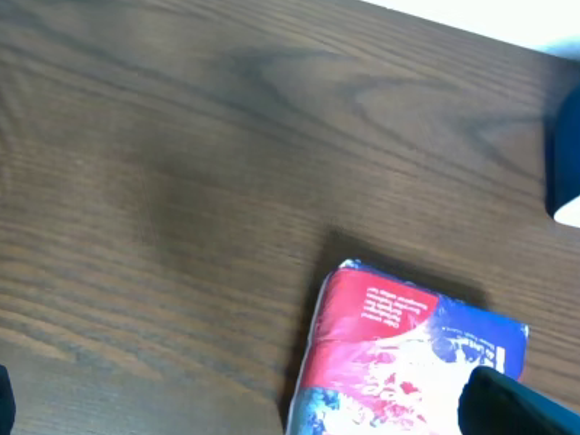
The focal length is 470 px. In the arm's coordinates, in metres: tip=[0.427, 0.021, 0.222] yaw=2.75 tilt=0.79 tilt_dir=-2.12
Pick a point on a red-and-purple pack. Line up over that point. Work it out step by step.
Red-and-purple pack: pixel (399, 342)
Going straight down, the gripper lands at: (178, 384)
Error right in the image ~ 0.127 m
Error up in the image ~ 0.024 m
Image right, in the arm's axes = (cos(yaw), sin(yaw)) = (cos(2.75), sin(2.75)) = (-0.924, 0.382)
Image up, in the arm's axes = (-sin(yaw), cos(yaw)) = (-0.382, -0.924)
Move = error right * image right + error up * image up = 0.127 * (-0.924, 0.382) + 0.024 * (-0.382, -0.924) = (-0.127, 0.026) m
New position = tip + move = (0.427, 0.021) + (-0.127, 0.026) = (0.300, 0.047) m
Length of the move = sqrt((-0.127)**2 + 0.026**2) = 0.130 m
Lined up to begin with (within 0.02 m)? 0.130 >= 0.02, so no
